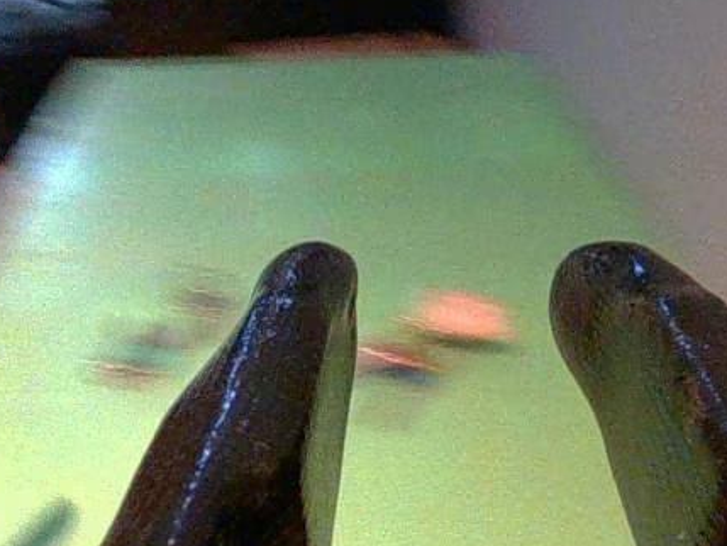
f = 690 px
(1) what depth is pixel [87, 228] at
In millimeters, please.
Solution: Approximately 488 mm.
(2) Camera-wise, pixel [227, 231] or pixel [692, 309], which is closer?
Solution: Pixel [692, 309] is closer.
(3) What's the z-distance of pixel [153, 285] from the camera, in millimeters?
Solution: Approximately 437 mm.
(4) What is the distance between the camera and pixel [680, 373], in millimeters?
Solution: I'd say 68 mm.
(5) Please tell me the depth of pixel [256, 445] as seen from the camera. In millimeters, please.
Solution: Its depth is about 62 mm.
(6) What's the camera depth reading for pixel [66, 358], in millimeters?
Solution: Close to 390 mm.
